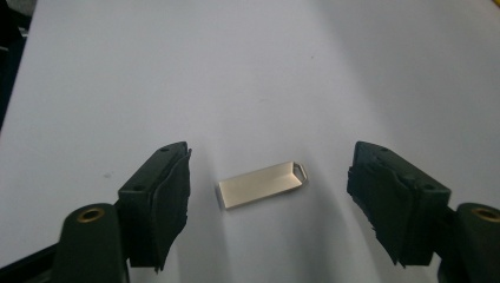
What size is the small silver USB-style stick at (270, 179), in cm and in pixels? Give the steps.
Physical span ~ 4.1 cm
Edge pixels: (218, 196), (303, 170)
Span in the image = sqrt((303 - 218)**2 + (196 - 170)**2) = 89 px
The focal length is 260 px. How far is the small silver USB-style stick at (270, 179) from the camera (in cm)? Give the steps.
Distance from the camera = focal length * physical span / span in the image = 260 * 4.1 / 89 = 12.0 cm
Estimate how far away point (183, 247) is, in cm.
10.4
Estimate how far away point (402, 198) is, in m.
0.068
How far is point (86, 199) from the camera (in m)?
0.109
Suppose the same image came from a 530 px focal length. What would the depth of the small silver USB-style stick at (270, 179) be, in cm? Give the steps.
Distance from the camera = focal length * physical span / span in the image = 530 * 4.1 / 89 = 24.4 cm
